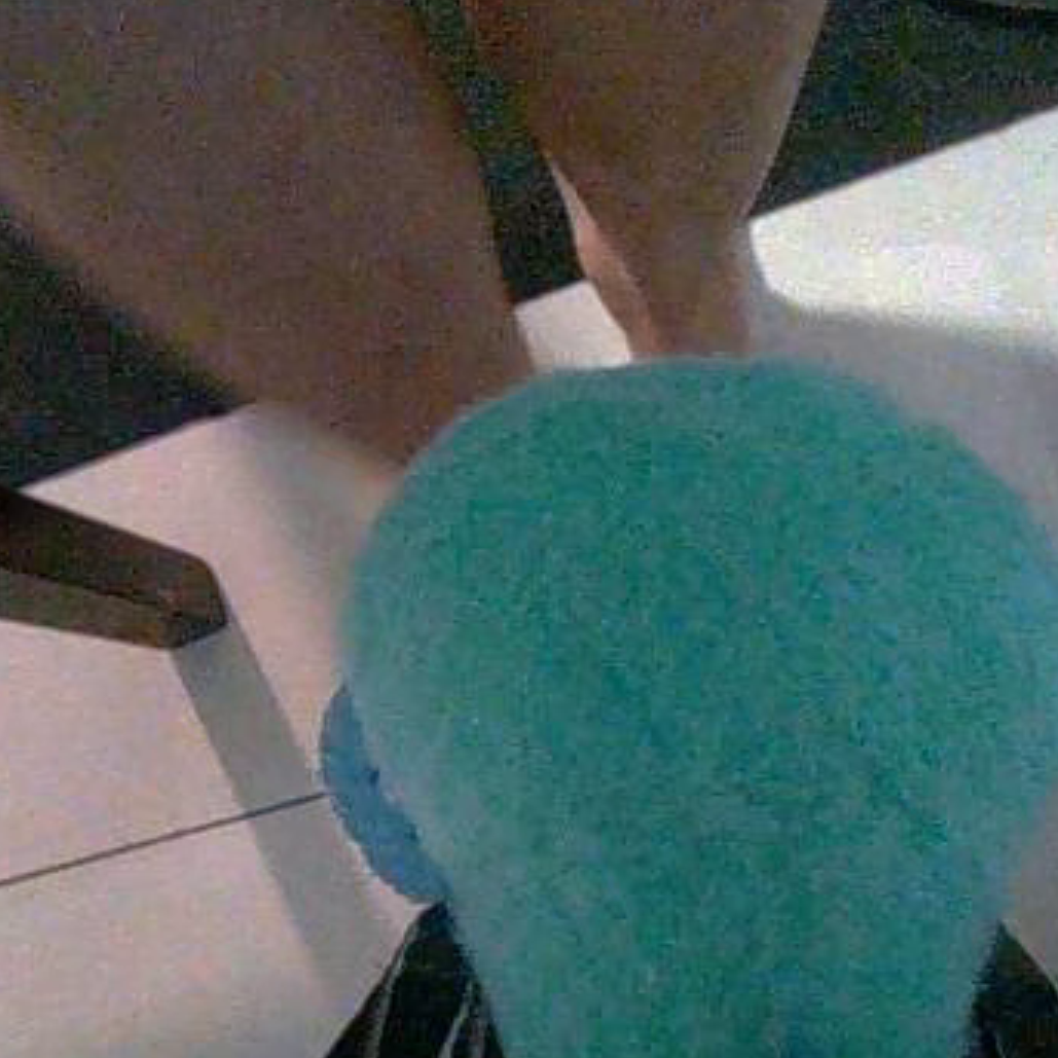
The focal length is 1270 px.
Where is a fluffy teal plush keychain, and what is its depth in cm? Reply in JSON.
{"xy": [710, 698], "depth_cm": 6.6}
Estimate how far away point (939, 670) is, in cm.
6.6
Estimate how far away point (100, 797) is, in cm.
72.0
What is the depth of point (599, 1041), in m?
0.066
